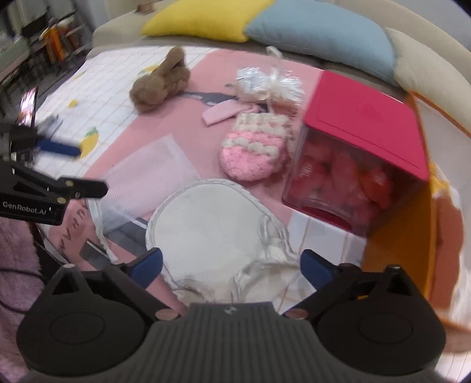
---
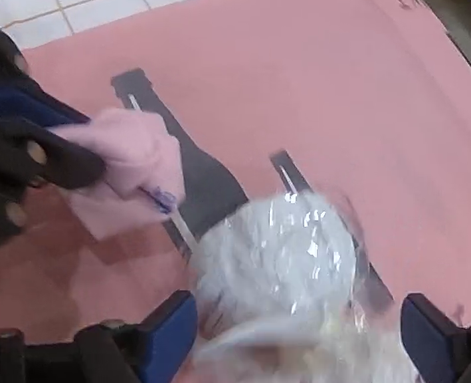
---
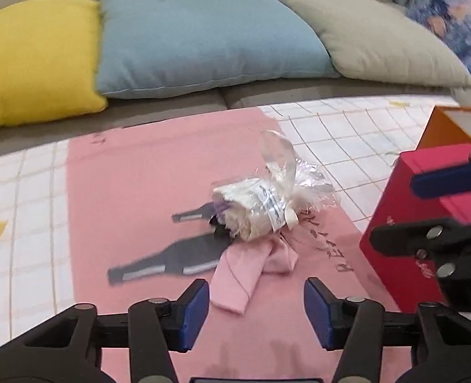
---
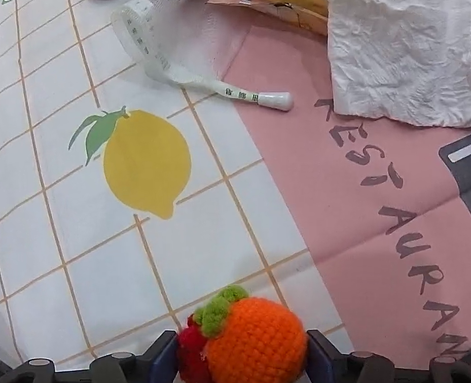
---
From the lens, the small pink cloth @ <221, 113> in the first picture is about 13in away.
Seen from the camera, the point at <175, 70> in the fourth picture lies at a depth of 8in.
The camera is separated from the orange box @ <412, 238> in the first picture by 5in.
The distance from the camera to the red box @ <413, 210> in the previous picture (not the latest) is 10in.
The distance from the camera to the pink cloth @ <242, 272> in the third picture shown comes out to 11in.
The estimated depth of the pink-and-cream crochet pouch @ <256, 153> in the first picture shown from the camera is 10in.
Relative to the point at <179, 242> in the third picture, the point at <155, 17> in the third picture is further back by 8in.
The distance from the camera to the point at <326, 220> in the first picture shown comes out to 9in.
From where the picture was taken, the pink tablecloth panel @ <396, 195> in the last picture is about 7in away.
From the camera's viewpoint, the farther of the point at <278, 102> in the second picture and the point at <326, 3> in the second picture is the point at <326, 3> in the second picture.
